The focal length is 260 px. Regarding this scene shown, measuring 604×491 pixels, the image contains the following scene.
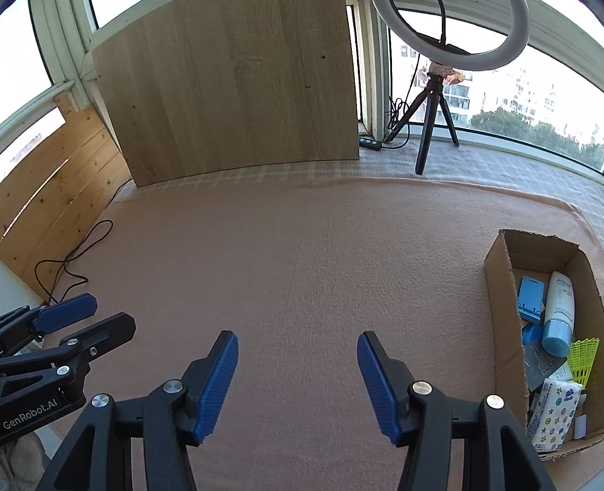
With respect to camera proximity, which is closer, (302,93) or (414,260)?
(414,260)

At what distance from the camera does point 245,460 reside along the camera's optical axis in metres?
0.181

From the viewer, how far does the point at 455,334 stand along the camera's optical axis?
0.235 meters

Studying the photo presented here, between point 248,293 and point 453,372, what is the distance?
0.828ft

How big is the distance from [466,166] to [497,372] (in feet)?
1.331

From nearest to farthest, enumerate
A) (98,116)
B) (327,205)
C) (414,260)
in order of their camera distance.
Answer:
(414,260) < (327,205) < (98,116)

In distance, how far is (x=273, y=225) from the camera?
38.4cm

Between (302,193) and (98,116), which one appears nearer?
(302,193)

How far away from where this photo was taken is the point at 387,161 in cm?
46.7

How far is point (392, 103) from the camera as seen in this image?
0.448 m

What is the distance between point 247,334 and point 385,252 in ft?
0.647

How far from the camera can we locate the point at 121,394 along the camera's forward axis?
9.07 inches

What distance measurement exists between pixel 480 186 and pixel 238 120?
0.468 m

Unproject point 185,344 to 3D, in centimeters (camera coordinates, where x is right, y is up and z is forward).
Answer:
(-14.0, -11.6, 27.3)

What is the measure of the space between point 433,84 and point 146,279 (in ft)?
1.972

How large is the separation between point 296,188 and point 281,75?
0.210 m

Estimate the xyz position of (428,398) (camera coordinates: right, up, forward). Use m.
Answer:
(0.040, -0.047, 0.064)

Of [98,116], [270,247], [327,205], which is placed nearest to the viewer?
[270,247]

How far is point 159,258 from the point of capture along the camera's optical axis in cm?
37.8

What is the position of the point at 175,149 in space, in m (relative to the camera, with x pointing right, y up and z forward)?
(-0.277, 0.217, 0.500)

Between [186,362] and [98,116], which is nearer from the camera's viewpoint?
[186,362]

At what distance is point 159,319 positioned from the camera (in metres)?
0.301

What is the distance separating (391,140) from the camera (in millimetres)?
511
